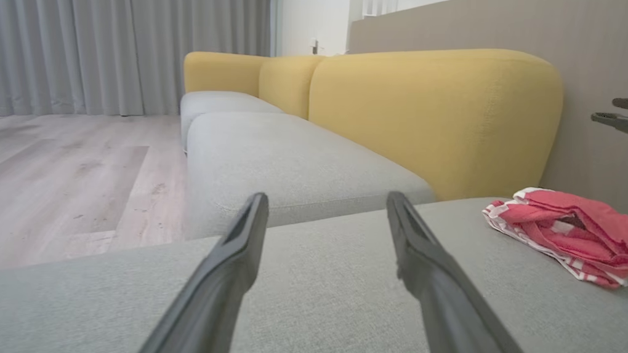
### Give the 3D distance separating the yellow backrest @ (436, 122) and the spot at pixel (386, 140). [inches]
approx. 8.7 inches

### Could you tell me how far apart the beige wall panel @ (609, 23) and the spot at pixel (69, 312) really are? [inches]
approx. 43.6 inches

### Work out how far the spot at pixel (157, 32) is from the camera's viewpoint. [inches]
approx. 117.8 inches

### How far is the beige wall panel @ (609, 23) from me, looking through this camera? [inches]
approx. 25.9 inches

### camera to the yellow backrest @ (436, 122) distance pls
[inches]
approx. 30.9 inches

